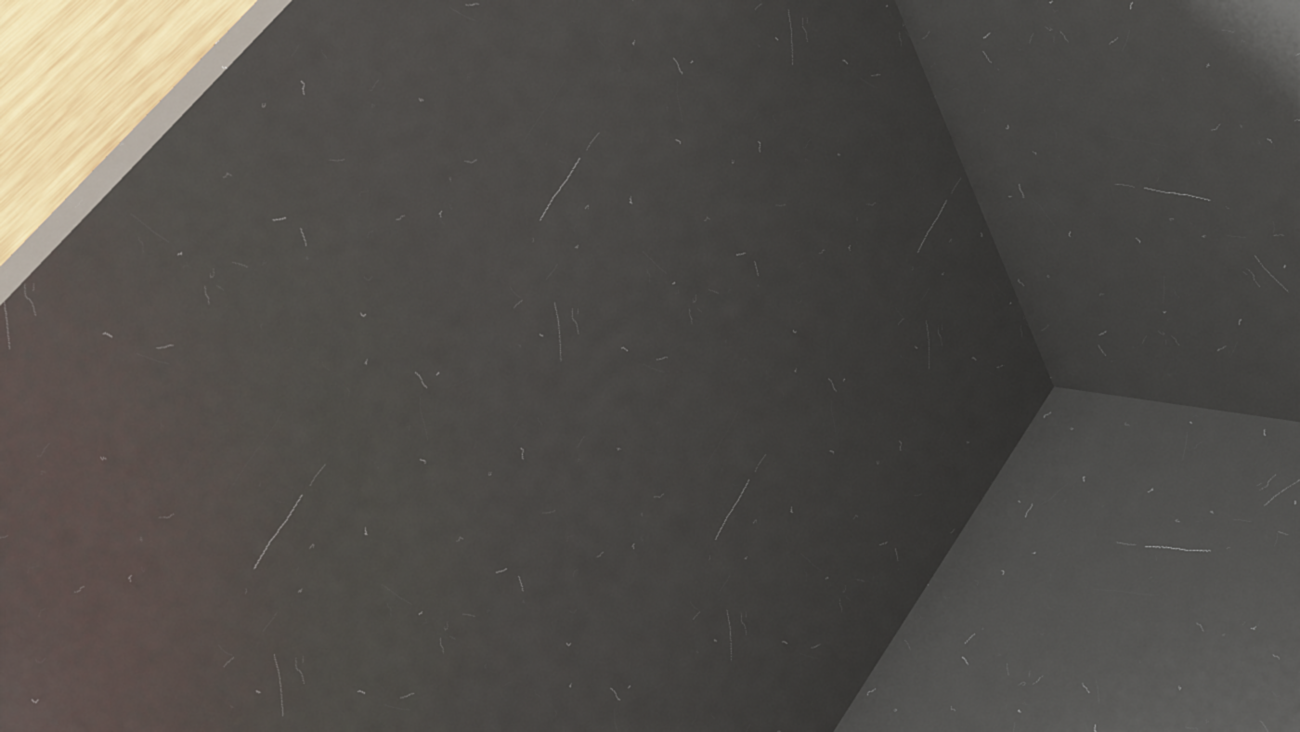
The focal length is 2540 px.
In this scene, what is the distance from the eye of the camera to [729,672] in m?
0.515

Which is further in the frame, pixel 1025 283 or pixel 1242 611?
pixel 1025 283

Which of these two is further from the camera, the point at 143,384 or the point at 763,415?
the point at 763,415

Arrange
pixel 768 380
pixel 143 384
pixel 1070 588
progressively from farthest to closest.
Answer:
pixel 1070 588, pixel 768 380, pixel 143 384

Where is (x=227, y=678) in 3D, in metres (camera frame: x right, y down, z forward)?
(-0.069, 0.051, 0.412)

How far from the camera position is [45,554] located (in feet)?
1.252

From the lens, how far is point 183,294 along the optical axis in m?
0.396

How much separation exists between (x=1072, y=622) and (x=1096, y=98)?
0.112 metres

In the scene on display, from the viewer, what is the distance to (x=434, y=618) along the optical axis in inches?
17.60

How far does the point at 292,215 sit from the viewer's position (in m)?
0.411

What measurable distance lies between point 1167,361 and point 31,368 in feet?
0.928

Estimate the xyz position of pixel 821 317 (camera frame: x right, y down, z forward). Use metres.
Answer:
(0.035, -0.010, 0.524)

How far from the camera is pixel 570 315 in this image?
465 millimetres

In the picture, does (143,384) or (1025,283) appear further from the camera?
(1025,283)

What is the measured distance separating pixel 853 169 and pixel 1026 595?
0.102 metres

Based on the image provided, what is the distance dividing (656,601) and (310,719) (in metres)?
0.090

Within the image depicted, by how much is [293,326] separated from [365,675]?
64 mm

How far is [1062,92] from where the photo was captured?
52.3 centimetres

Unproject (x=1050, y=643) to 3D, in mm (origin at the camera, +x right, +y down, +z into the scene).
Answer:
(85, 59, 539)

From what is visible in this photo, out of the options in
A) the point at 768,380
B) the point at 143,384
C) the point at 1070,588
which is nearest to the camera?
the point at 143,384

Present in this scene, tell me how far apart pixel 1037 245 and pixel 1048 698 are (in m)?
0.102

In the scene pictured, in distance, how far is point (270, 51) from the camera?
40.3cm

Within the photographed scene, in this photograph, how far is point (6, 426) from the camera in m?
0.373
